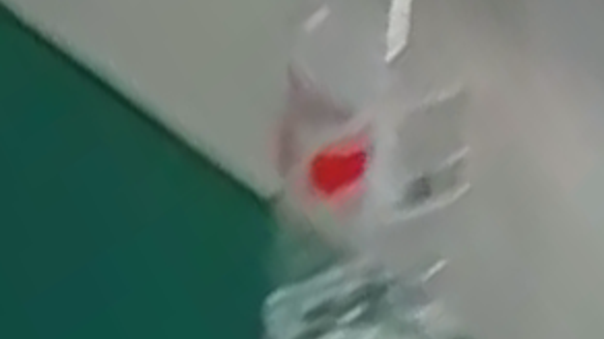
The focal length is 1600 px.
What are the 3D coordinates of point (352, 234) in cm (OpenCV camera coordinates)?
(1.7, 2.2, 53.5)

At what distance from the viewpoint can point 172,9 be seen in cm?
122.7

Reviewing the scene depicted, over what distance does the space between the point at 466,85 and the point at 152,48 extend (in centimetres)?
75.0

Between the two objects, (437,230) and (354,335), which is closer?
(437,230)

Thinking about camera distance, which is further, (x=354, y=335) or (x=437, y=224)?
(x=354, y=335)

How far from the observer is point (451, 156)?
543 mm

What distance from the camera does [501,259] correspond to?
582mm

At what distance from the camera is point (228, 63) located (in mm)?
1328

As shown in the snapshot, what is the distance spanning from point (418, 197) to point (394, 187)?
1.5cm

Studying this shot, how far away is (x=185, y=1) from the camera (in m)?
1.23

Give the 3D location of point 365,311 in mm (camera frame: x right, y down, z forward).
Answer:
(24, 54, 613)

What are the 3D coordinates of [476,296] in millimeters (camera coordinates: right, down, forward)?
(64, 47, 586)

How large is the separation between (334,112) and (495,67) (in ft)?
0.19

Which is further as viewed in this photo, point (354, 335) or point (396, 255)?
point (354, 335)

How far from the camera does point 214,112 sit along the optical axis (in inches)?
53.76

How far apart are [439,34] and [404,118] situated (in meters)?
0.03

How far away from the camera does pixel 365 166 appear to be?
0.52 metres

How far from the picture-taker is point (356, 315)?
61.3 centimetres

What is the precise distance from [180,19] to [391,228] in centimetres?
71.9

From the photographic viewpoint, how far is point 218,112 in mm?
1369
